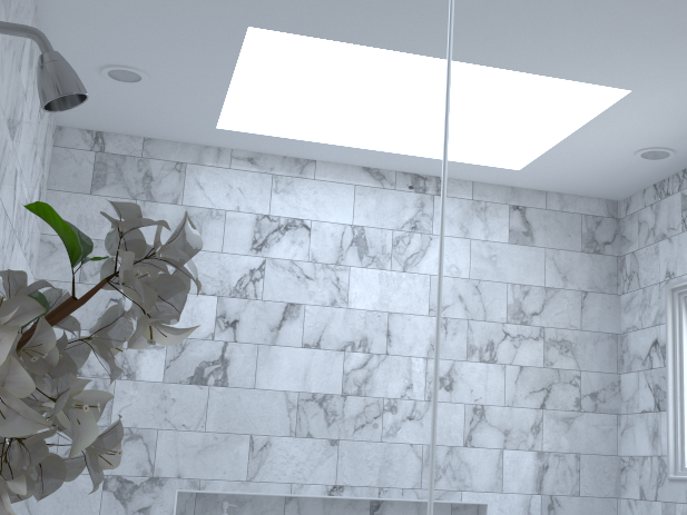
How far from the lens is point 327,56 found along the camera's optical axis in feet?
21.9

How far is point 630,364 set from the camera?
5.79 metres

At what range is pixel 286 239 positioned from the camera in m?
6.26

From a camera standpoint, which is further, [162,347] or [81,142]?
[81,142]

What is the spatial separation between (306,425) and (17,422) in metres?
4.98

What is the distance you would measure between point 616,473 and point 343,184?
248cm

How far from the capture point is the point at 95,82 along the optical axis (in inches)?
246

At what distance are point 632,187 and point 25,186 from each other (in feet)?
12.3

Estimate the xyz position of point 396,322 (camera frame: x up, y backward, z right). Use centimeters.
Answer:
(-39, -597, 33)

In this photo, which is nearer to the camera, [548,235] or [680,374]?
[680,374]

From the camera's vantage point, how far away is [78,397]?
72 cm

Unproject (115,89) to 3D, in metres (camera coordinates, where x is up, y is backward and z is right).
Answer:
(1.06, -6.28, -1.43)

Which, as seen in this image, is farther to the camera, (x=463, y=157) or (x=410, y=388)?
(x=463, y=157)

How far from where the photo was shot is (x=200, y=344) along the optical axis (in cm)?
589

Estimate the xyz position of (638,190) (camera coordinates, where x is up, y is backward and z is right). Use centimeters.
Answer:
(44, -635, 193)

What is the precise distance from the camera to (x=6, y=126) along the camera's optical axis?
18.0 ft

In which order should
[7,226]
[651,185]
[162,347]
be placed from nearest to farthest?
[7,226]
[162,347]
[651,185]

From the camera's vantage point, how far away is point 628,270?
242 inches

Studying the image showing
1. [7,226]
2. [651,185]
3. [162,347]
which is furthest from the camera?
[651,185]

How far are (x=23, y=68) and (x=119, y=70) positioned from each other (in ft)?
2.00

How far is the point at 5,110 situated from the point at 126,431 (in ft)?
6.15

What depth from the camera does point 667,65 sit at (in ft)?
18.6

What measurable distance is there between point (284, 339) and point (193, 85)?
169 cm
